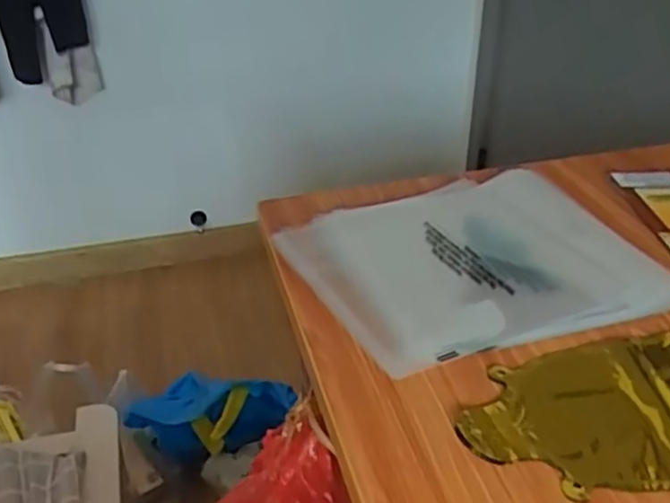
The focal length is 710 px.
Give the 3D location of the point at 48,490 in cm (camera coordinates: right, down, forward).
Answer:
(-31.2, 26.1, 76.4)

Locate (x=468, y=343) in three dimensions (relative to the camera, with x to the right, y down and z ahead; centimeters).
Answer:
(8.7, 6.0, 47.1)

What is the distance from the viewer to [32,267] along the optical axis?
1.746m

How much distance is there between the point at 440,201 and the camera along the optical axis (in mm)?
619

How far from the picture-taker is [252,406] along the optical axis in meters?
1.229

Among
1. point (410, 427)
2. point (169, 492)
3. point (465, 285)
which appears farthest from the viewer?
point (169, 492)

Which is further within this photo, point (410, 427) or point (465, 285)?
point (465, 285)

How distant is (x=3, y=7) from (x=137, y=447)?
36.77 inches

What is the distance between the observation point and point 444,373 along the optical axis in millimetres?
453

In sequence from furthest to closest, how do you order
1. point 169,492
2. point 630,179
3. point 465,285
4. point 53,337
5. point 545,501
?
point 53,337, point 169,492, point 630,179, point 465,285, point 545,501

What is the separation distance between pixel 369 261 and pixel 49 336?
1.390 meters

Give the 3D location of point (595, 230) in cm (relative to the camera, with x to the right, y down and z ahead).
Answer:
(20.0, -1.6, 56.2)

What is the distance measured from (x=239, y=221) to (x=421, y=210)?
3.937 feet

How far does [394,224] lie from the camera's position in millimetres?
597

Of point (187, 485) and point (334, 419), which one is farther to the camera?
point (187, 485)

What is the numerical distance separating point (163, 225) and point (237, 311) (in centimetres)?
35.6

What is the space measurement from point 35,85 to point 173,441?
806 millimetres

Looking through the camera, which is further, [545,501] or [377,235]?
[377,235]

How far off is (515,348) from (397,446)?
0.118 metres

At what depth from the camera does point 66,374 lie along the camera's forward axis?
3.618ft

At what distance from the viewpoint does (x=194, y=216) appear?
180.7 centimetres

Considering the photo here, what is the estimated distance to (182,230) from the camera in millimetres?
1877

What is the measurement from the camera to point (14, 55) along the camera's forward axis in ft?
4.834
